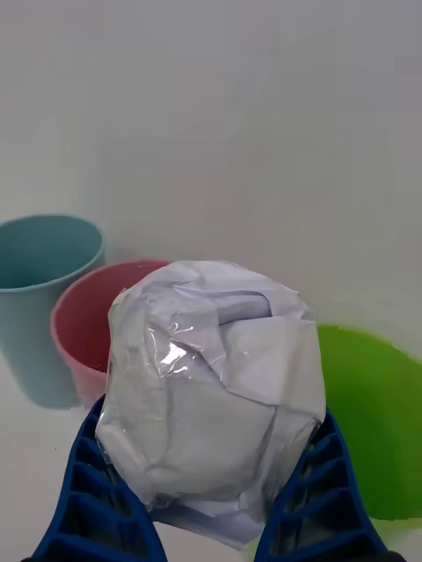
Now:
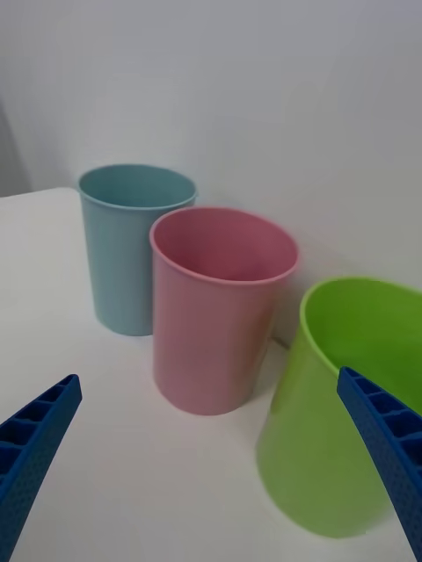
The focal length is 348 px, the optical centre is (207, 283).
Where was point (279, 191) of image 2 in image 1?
[192, 226]
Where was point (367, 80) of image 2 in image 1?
[257, 104]
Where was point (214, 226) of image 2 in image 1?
[128, 283]
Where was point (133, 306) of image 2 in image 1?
[59, 384]
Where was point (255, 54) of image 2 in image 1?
[131, 81]
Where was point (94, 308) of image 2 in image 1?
[17, 390]
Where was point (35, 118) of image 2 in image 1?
out of view
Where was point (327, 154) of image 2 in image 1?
[233, 185]
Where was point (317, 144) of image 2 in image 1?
[221, 174]
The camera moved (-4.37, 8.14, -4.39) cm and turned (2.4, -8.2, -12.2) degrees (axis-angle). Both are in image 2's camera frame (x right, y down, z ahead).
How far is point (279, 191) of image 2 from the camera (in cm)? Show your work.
Match in image 1: (192, 226)
Lens distortion: small
With the camera's turn undone = (192, 226) rotated by (-2.4, 8.2, 12.2) degrees = (252, 244)
Parallax in y = 244 - 191 = 53 px
Pixels from centre = 244 - 283 = -39 px
Depth = (focal length * move down - pixels from centre * move ahead) / parallax = (348 * 8.14 - (-39) * (-4.39)) / 53 = (2832.72 - 171.21) / 53 = 2661.51 / 53 = 50.2 cm
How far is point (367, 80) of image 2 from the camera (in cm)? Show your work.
Match in image 1: (257, 104)
Lens distortion: too large to triangulate
Depth by eye ~ 37.4 cm
